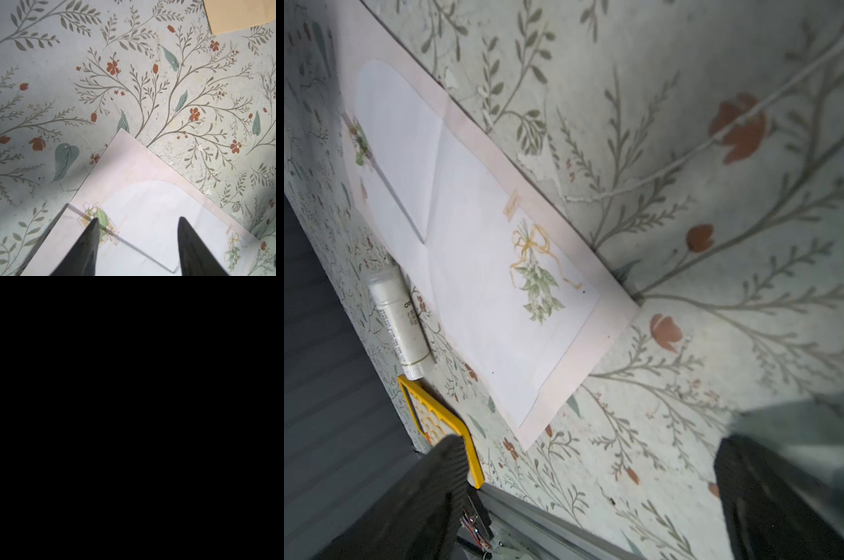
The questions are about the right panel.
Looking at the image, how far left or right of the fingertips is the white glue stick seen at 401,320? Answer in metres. Left: 0.165 m
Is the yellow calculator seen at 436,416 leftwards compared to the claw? Yes
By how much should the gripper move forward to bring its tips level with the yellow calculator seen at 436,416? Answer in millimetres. Approximately 167 mm
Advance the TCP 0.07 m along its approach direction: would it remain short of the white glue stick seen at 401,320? Yes
